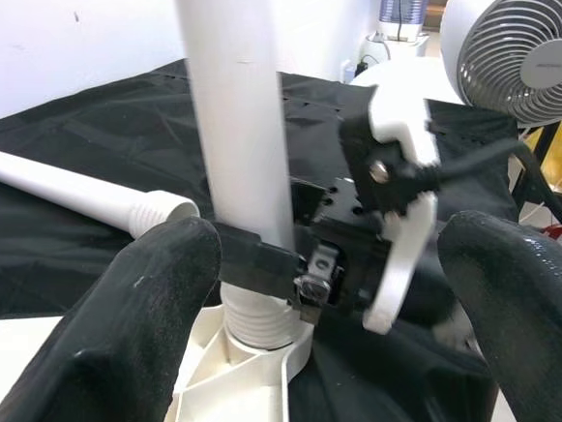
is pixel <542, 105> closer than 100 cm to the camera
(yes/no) yes
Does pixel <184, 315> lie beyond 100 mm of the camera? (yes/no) no
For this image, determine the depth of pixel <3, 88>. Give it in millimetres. around 471 mm
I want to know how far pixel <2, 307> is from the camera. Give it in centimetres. around 25.9 cm
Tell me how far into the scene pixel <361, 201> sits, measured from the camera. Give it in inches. around 6.8 in
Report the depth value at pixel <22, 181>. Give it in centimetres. around 34.3 cm
